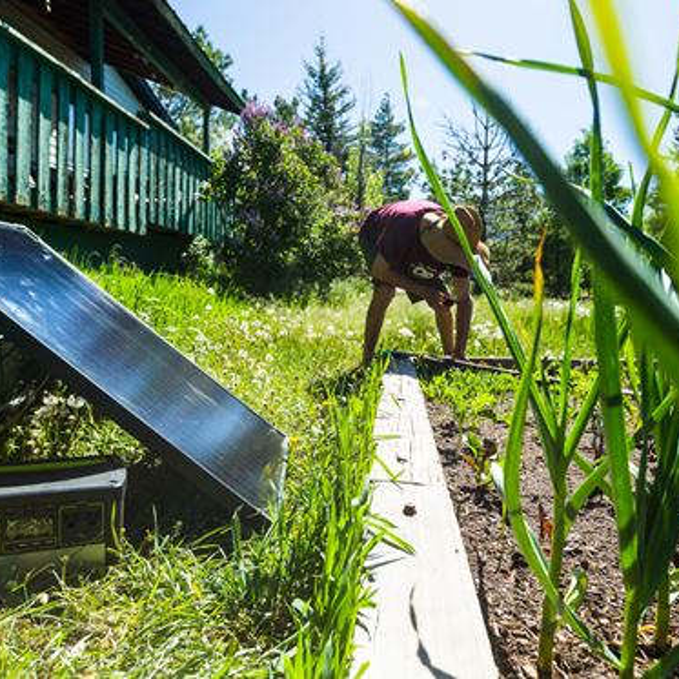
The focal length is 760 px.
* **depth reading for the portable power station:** 1.4 metres
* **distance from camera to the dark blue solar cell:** 1.6 metres
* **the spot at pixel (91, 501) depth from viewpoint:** 1.4 metres
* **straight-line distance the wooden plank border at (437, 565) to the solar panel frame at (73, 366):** 0.7 metres
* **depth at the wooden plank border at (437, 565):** 1.4 metres
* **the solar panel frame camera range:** 1.3 metres
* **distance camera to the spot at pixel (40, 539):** 1.4 metres
